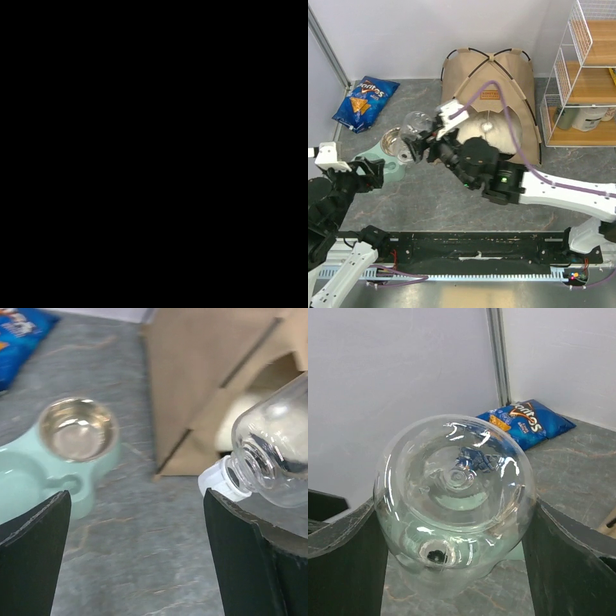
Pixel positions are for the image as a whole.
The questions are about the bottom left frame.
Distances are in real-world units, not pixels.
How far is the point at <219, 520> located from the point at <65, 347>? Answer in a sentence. The estimated distance from the point at <65, 347> to the point at <219, 520> is 61.2 cm.
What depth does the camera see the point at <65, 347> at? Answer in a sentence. The z-distance from the camera to the point at <65, 347> is 61.4 cm.
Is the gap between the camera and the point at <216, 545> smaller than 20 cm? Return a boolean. true
